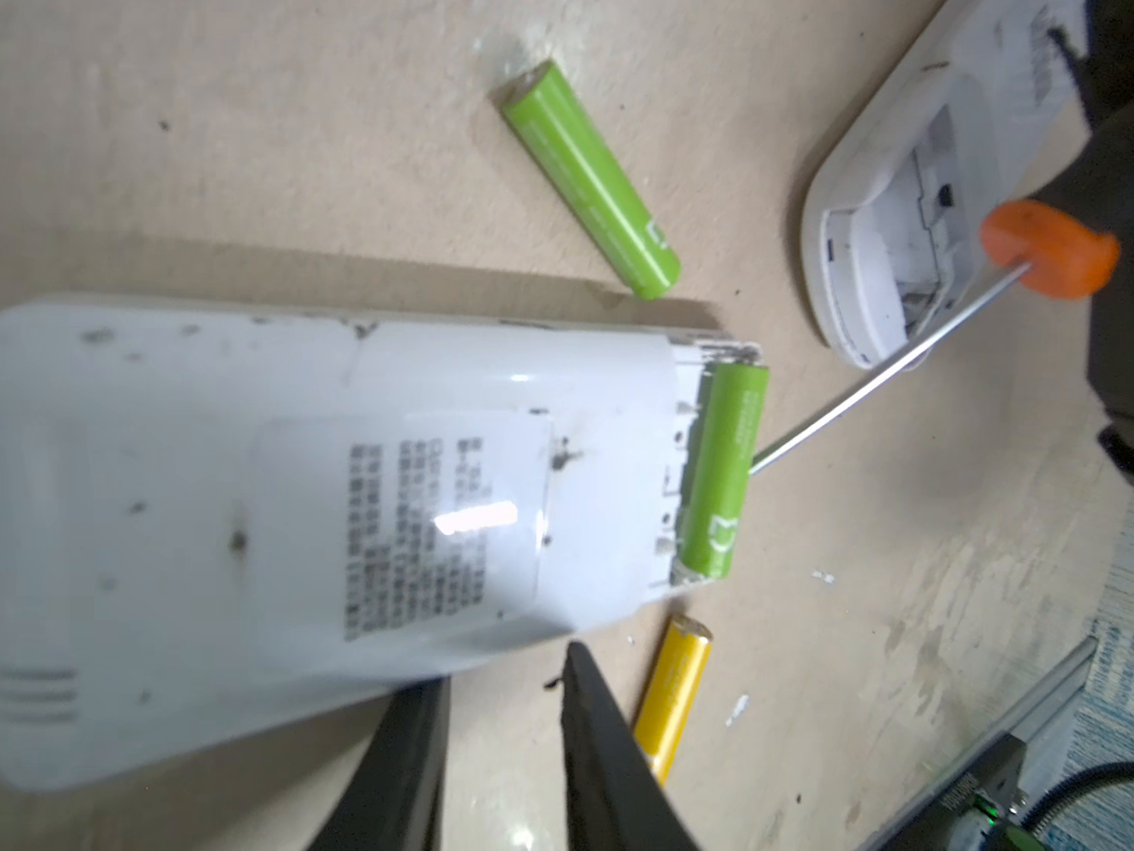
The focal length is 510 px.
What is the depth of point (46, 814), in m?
0.070
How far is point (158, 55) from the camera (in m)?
0.061
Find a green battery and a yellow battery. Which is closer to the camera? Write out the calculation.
Green battery: pixel (544, 112), depth ≈ 7.8 cm
Yellow battery: pixel (686, 640), depth ≈ 12.5 cm
Depths: 7.8 < 12.5
Closer to the camera: green battery
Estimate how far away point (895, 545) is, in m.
0.195
